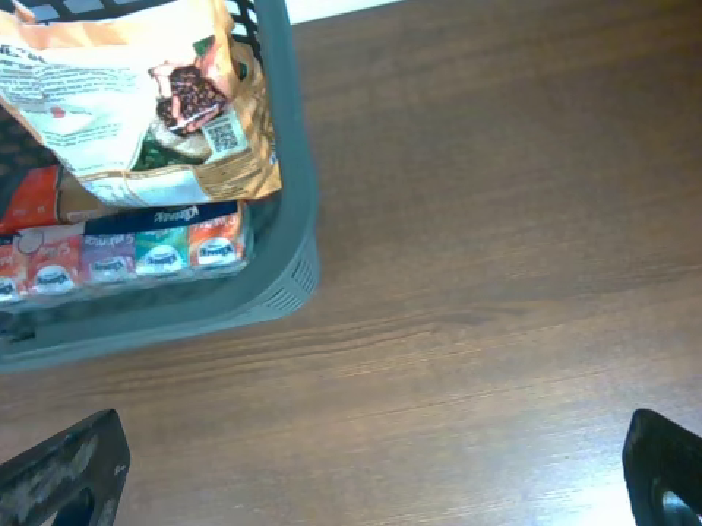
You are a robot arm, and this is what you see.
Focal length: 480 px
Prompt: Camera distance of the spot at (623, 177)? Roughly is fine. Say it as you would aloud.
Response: Five hundred sixteen millimetres

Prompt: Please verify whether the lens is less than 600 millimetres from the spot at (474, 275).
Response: Yes

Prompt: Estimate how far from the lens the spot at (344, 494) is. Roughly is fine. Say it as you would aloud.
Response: Four hundred seventy-eight millimetres

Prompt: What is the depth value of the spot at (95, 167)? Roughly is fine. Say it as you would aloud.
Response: Four hundred twenty-four millimetres

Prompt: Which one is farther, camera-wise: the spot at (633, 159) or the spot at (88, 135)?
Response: The spot at (633, 159)

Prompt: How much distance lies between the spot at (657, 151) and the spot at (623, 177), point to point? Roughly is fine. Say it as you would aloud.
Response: Fifty-three millimetres

